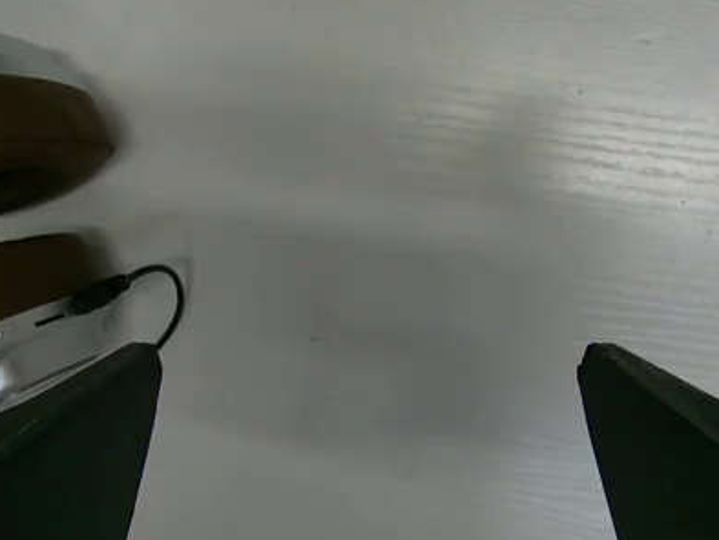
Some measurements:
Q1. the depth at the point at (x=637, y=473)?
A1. 11.7 cm.

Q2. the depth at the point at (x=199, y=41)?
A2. 25.9 cm.

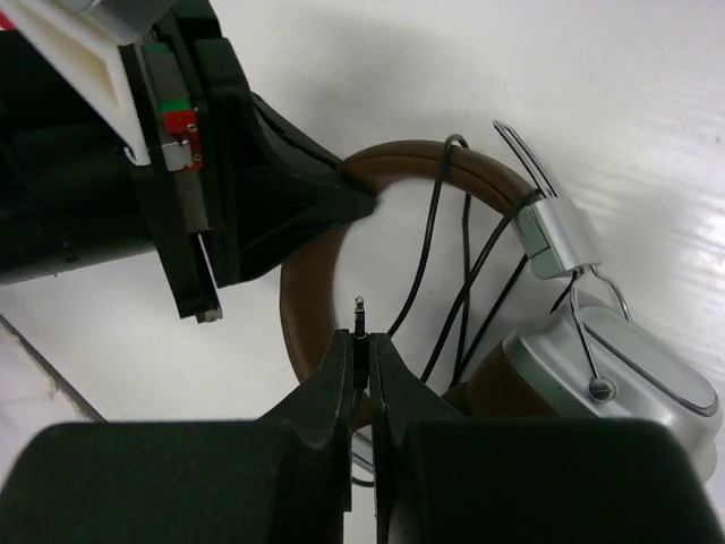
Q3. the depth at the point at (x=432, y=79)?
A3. 21.2 cm.

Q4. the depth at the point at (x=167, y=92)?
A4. 10.7 cm.

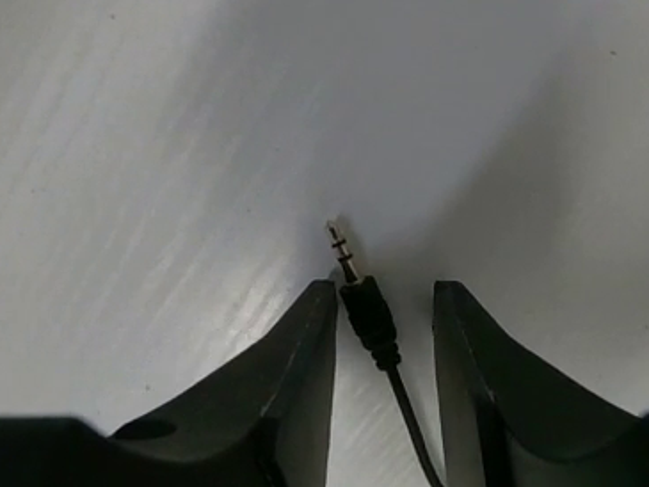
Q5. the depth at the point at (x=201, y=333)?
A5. 16.0 cm.

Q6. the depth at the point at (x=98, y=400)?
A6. 16.8 cm.

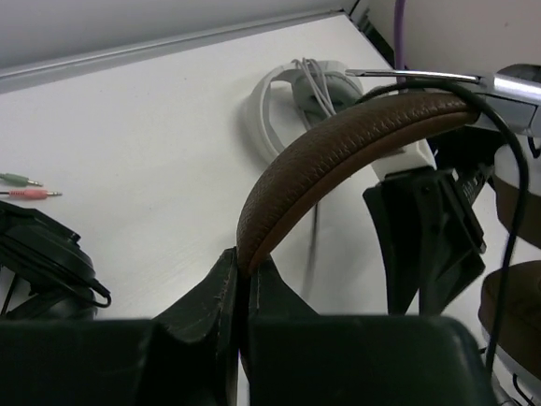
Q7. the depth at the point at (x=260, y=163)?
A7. 50.9 cm.

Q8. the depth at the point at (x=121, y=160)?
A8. 43.2 cm.

